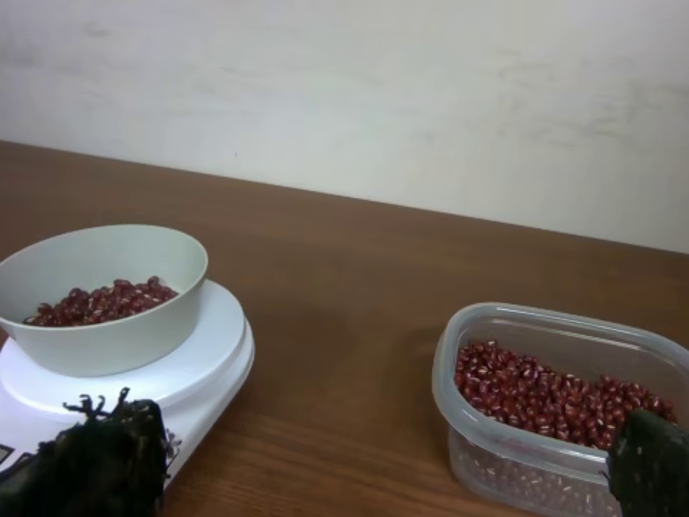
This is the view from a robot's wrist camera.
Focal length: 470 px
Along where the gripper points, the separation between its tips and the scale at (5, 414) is 0.13 m.
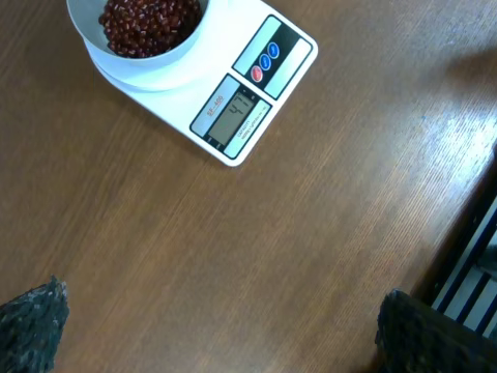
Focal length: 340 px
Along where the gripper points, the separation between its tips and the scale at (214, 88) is 0.27 m.
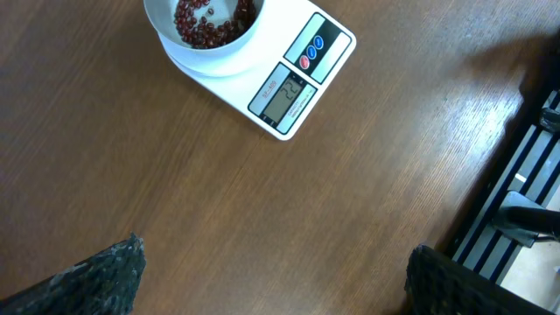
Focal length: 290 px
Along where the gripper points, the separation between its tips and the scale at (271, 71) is 0.27 m.
